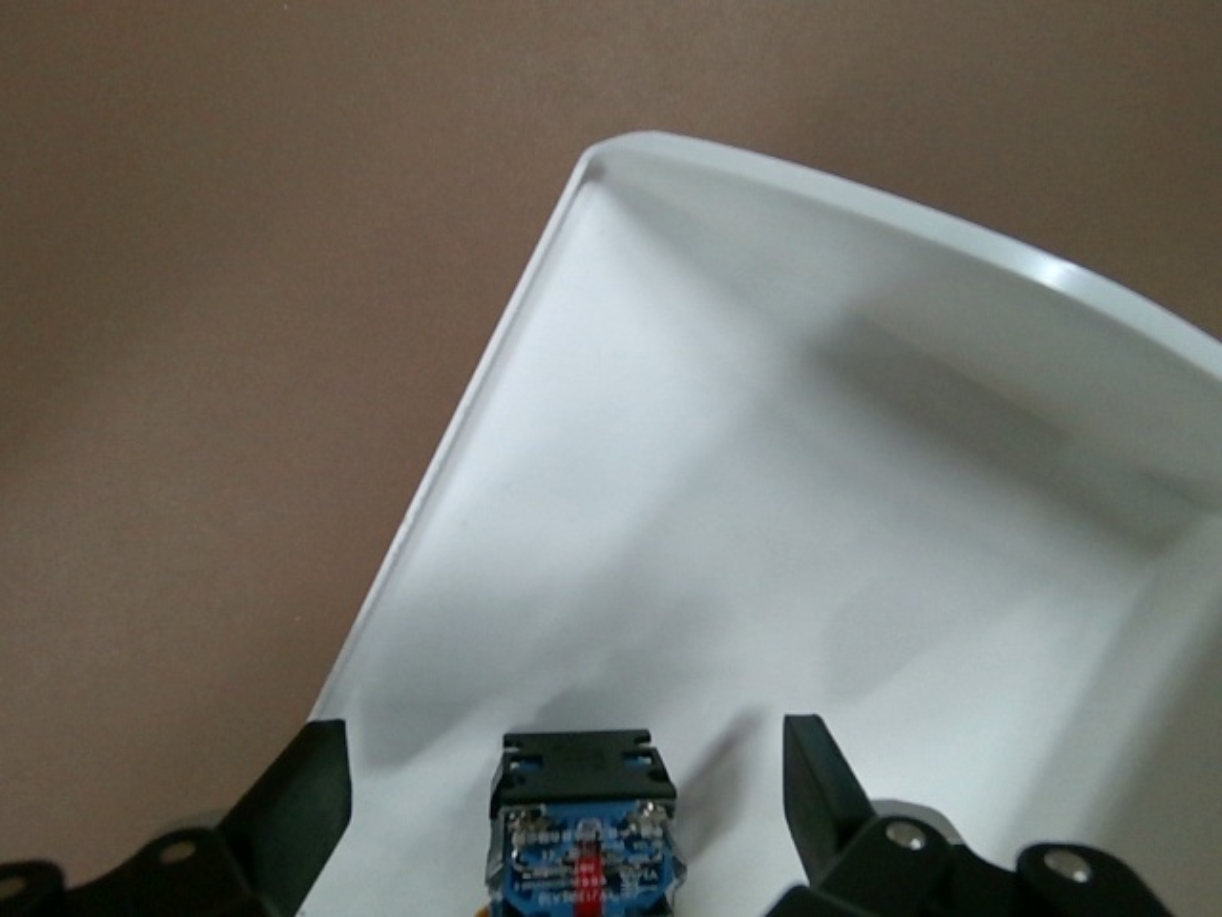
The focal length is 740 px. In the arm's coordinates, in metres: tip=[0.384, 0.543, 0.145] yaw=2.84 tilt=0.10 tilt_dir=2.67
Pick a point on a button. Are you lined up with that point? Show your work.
Button: pixel (585, 820)
Where the gripper would land: (566, 730)
Gap right in the picture ≈ 0.002 m
Gap up in the picture ≈ -0.002 m
Picture right, in the arm's axes = (cos(yaw), sin(yaw)) = (cos(2.84), sin(2.84)) = (-0.955, 0.297)
Picture up, in the arm's axes = (-sin(yaw), cos(yaw)) = (-0.297, -0.955)
Move = gap right × picture right + gap up × picture up = 0.002 × (-0.955, 0.297) + (-0.002) × (-0.297, -0.955) = (-0.001, 0.003) m
Target = tip + move = (0.384, 0.543) + (-0.001, 0.003) = (0.383, 0.546) m
Length of the move = √((-0.001)² + 0.003²) = 0.003 m
Lined up (within 0.02 m)? 0.003 < 0.02, so yes
